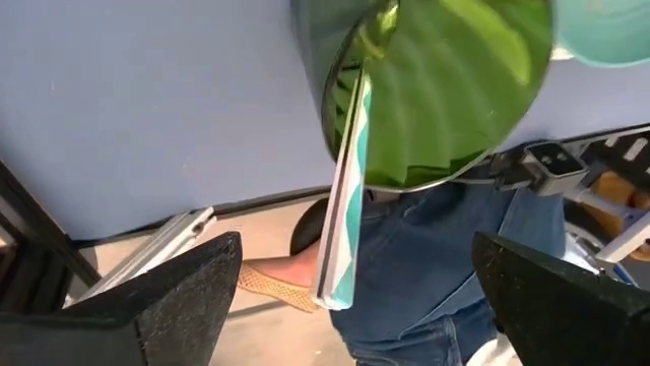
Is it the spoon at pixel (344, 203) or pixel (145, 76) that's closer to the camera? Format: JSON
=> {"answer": "spoon at pixel (344, 203)"}
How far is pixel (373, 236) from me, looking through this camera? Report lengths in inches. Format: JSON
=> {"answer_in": 20.0}
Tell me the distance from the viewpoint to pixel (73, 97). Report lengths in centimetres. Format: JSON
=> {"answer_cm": 19.1}
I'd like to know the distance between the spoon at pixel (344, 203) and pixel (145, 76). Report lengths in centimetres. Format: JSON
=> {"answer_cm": 15.8}
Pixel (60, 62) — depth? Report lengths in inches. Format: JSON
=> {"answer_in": 7.0}
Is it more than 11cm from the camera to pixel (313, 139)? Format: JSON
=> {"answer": true}
